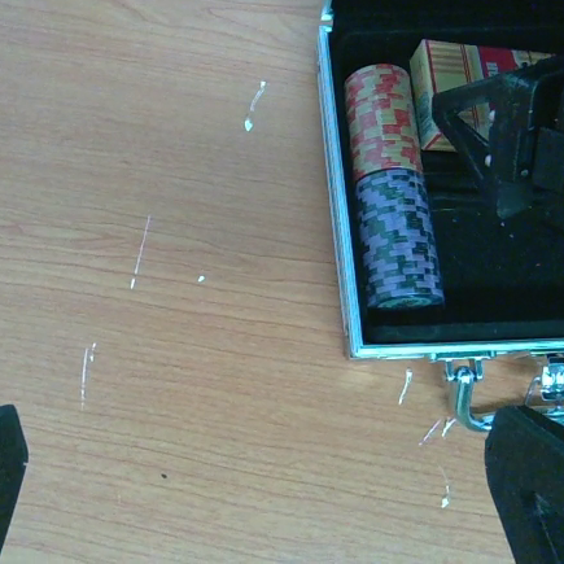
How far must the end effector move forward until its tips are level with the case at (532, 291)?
18.2 centimeters

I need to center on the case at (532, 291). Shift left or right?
right

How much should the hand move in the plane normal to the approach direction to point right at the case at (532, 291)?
right by 15.8 centimeters; down by 6.8 centimeters

